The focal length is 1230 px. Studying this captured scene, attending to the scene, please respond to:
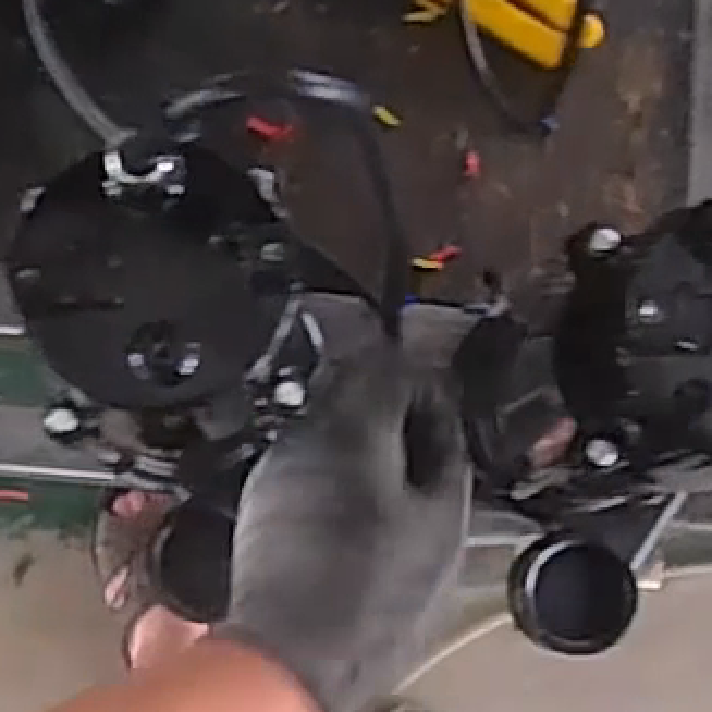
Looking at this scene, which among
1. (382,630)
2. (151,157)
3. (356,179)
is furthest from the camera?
(356,179)

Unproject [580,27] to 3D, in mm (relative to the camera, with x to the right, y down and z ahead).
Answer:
(117, -171, 648)

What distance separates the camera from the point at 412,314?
613mm

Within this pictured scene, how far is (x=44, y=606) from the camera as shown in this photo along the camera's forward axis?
133.7cm

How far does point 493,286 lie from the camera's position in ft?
2.039

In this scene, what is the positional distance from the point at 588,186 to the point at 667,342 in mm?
278

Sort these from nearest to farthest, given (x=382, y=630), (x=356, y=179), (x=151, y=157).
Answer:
(x=151, y=157) < (x=382, y=630) < (x=356, y=179)

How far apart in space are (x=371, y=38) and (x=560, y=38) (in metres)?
0.098

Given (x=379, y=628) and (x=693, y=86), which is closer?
(x=379, y=628)

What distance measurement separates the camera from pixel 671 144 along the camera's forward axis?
645mm

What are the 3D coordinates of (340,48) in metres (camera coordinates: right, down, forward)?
(-0.008, -0.157, 0.635)

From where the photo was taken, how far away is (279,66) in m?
0.626

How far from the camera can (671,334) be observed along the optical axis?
1.235 feet

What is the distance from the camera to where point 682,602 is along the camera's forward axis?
4.448ft

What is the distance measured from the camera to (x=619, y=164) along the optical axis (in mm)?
641

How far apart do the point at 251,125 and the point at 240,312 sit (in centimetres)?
26.8

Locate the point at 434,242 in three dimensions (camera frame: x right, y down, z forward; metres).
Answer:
(0.040, -0.057, 0.622)

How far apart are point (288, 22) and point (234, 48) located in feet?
0.109

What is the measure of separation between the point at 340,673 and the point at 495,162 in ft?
1.006

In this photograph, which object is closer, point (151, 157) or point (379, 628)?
point (151, 157)

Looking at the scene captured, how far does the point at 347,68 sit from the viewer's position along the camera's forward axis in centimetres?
63.1

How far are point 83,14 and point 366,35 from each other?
14.3 cm

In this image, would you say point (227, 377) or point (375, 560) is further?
point (375, 560)
